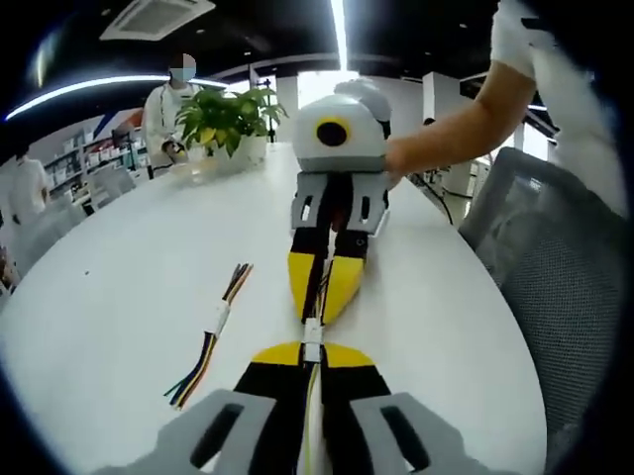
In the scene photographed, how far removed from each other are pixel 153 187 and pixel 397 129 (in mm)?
5721

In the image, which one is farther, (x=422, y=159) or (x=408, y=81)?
(x=408, y=81)

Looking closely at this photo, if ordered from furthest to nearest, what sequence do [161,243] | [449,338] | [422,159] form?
[161,243]
[422,159]
[449,338]

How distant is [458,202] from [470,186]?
720mm

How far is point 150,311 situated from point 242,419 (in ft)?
0.598

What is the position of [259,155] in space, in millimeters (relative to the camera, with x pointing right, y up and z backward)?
(-181, 300, -625)

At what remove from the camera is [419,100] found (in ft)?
13.389

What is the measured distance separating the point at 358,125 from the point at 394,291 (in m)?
0.148

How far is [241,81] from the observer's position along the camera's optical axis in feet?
14.115

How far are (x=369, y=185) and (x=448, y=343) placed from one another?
148mm

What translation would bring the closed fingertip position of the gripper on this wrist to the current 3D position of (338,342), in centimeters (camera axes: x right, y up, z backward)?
(2.0, -2.0, -1.7)

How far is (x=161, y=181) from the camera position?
2.373ft

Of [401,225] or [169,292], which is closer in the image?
[169,292]

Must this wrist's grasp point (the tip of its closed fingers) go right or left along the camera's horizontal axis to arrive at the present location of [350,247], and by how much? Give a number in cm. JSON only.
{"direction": "right", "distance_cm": 2.8}

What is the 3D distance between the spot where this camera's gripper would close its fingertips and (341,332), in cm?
3.7

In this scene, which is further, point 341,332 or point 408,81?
point 408,81

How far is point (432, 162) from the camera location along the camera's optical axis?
0.245 metres

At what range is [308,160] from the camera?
0.561 ft

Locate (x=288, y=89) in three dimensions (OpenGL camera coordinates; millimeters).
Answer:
(-695, 4325, -4508)

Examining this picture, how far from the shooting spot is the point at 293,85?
443.9 cm

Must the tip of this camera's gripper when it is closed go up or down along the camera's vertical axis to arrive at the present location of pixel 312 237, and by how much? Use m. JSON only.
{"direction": "up", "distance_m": 0.058}

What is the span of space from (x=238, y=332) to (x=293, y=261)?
7.3cm

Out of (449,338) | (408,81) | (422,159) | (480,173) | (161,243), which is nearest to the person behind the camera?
(449,338)

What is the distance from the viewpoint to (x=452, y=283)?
184 mm

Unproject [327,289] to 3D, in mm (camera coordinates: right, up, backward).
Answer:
(9, -29, -141)

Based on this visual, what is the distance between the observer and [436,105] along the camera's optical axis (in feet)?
11.265

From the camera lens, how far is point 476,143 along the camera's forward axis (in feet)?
0.706
